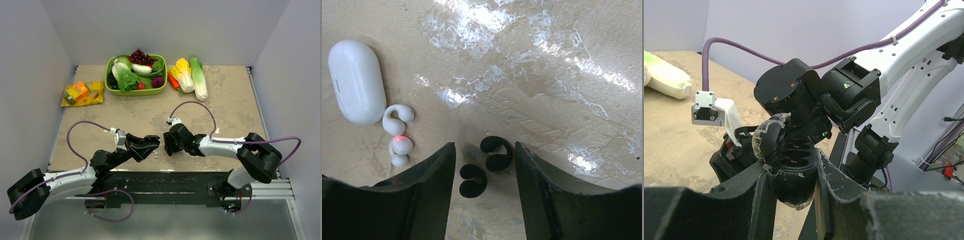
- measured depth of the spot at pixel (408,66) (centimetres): 16.1
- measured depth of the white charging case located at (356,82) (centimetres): 15.0
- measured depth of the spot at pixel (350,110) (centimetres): 15.6
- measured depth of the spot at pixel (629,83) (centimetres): 12.2
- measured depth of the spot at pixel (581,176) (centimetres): 14.2
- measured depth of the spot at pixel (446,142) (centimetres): 16.6
